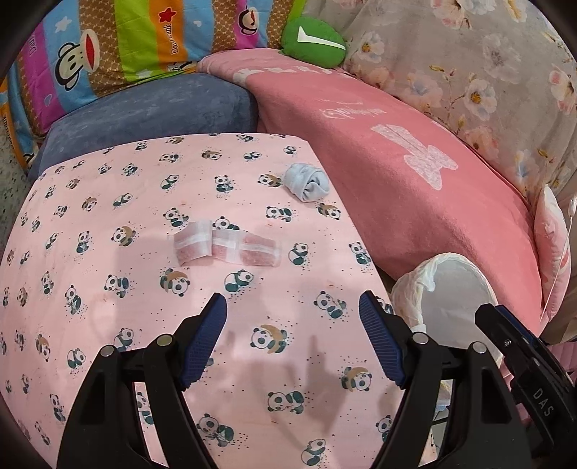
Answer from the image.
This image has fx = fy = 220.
Is the pink panda-print cloth at 108,253 nearer the camera than the balled pale blue sock at 307,184, or is it the reverse?
the pink panda-print cloth

So how far is the pink panda-print cloth at 108,253 from the balled pale blue sock at 307,184 in centimeters? Spell it out.
twenty-eight centimetres

What depth would a depth sensor at the camera report for the blue cushion at 144,112 in centimeters? Spell it out.
forty-three centimetres

distance from camera to the point at 412,285 in centimeters? Spell it out.
twenty-six centimetres

From the camera, how far is the point at 290,77 in centimeters? Spell it out.
fifty-nine centimetres

